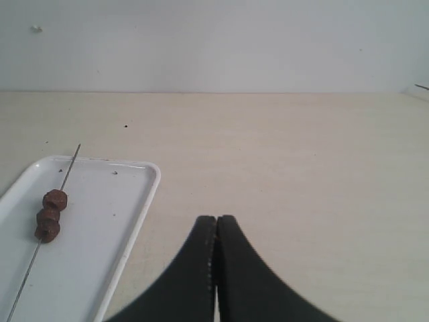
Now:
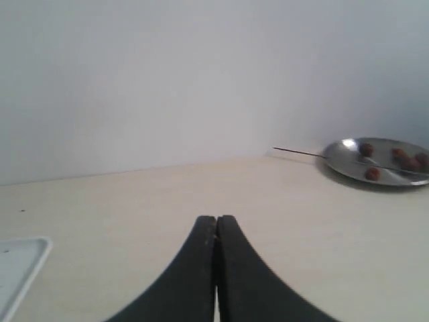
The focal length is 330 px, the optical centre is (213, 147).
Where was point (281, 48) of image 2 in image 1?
out of view
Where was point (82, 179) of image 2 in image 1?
[182, 97]
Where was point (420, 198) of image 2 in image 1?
out of view
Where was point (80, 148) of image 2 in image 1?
[181, 61]
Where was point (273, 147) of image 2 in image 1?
[416, 85]
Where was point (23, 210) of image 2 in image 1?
[126, 126]
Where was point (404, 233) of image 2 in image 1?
out of view
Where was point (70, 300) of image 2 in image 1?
hidden
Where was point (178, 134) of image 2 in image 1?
[296, 56]
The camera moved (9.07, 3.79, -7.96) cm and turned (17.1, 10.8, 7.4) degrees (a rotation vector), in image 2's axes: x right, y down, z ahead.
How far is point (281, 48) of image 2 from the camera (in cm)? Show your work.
In image 1: out of view, so can't triangulate
Depth ≈ 60.9 cm
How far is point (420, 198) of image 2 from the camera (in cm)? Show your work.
In image 1: out of view, so can't triangulate
Depth ≈ 52.8 cm
